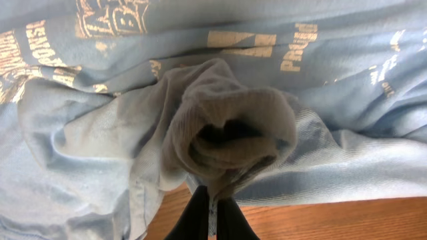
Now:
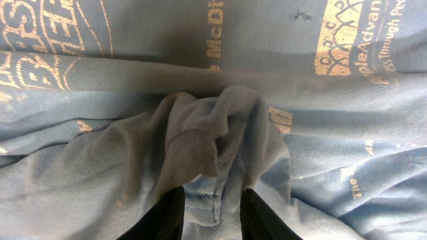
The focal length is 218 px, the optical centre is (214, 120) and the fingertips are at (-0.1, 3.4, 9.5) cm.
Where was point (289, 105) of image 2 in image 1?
[312, 14]
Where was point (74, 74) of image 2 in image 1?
[148, 15]
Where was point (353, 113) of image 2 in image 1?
[372, 11]
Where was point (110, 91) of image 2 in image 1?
[174, 31]
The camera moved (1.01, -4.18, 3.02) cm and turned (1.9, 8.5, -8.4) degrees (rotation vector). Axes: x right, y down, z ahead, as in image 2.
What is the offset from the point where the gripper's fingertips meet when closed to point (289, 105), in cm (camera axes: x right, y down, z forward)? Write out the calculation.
In image 1: (312, 14)
Lens distortion: small
Without the rotation = (312, 14) rotated by (-1.9, -8.5, 8.4) degrees = (287, 40)
Shift in y = 40 - 105 = -65 px
Pixels from centre = 40 - 120 = -80 px
Depth = (focal length * move down - pixels from centre * move ahead) / shift = (218 * (-4.18) - (-80) * 3.02) / (-65) = (-911.24 - (-241.6)) / (-65) = -669.64 / (-65) = 10.3 cm
Right of the camera = (x - centre x) * depth / focal length = (289 - 214) * 10.3 / 218 = 3.5 cm
Down from the camera = (y - centre y) * depth / focal length = (105 - 120) * 10.3 / 218 = -0.7 cm
Offset = (right, down, depth) - fingertips = (3.5, -0.7, 10.3) - (-0.1, 3.4, 9.5) = (3.6, -4.1, 0.8) cm
If I closed now, would that point be between the fingertips? no
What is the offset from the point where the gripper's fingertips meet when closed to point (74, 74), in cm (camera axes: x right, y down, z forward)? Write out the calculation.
In image 1: (148, 15)
Lens distortion: small
Without the rotation = (148, 15) rotated by (-1.9, -8.5, 8.4) degrees = (129, 7)
Shift in y = 7 - 74 = -67 px
Pixels from centre = 7 - 120 = -113 px
Depth = (focal length * move down - pixels from centre * move ahead) / shift = (218 * (-4.18) - (-113) * 3.02) / (-67) = (-911.24 - (-341.26)) / (-67) = -569.98 / (-67) = 8.5 cm
Right of the camera = (x - centre x) * depth / focal length = (74 - 214) * 8.5 / 218 = -5.5 cm
Down from the camera = (y - centre y) * depth / focal length = (74 - 120) * 8.5 / 218 = -1.8 cm
Offset = (right, down, depth) - fingertips = (-5.5, -1.8, 8.5) - (-0.1, 3.4, 9.5) = (-5.4, -5.2, -1.0) cm
If I closed now, would that point be between the fingertips? no
